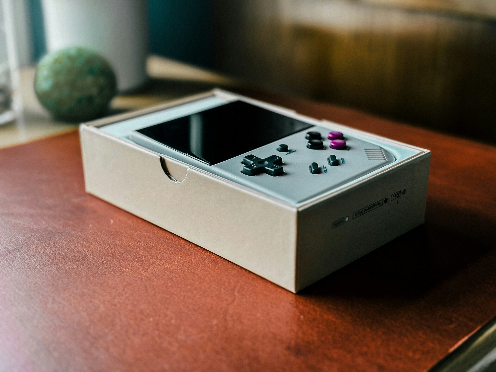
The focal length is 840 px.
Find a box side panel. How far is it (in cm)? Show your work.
Location: (194, 206)
Edge pixels: (82, 150), (295, 255)
Apparent size = sqrt((295 - 82)^2 + (255 - 150)^2) = 237 px
Actual size ≈ 11.4 cm
Distance from the camera = focal length * actual size / apparent size = 840 * 11.4 / 237 = 40.4 cm
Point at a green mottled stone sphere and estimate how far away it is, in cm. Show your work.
Location: (75, 83)
Edge pixels: (36, 75), (114, 93)
Apparent size = sqrt((114 - 36)^2 + (93 - 75)^2) = 80 px
Actual size ≈ 5.7 cm
Distance from the camera = focal length * actual size / apparent size = 840 * 5.7 / 80 = 59.9 cm
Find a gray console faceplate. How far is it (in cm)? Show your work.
Location: (292, 165)
Edge pixels: (130, 138), (392, 161)
Apparent size = sqrt((392 - 130)^2 + (161 - 138)^2) = 263 px
Actual size ≈ 12.6 cm
Distance from the camera = focal length * actual size / apparent size = 840 * 12.6 / 263 = 40.2 cm
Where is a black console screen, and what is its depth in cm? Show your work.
Location: (224, 132)
Edge pixels: (139, 132), (310, 124)
Apparent size = sqrt((310 - 139)^2 + (132 - 124)^2) = 171 px
Actual size ≈ 9.1 cm
Distance from the camera = focal length * actual size / apparent size = 840 * 9.1 / 171 = 44.7 cm
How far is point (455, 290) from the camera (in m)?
0.384
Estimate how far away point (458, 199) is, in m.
0.470
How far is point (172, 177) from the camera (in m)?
0.413
